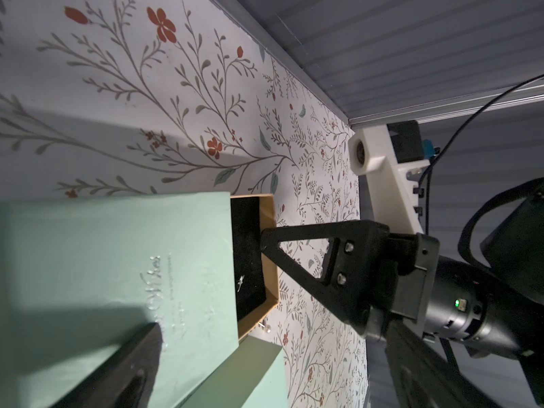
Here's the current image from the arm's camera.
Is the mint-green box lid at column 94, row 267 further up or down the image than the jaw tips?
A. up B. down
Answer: A
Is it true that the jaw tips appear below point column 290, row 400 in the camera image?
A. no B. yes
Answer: A
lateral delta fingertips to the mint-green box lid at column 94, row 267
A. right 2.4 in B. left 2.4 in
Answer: B
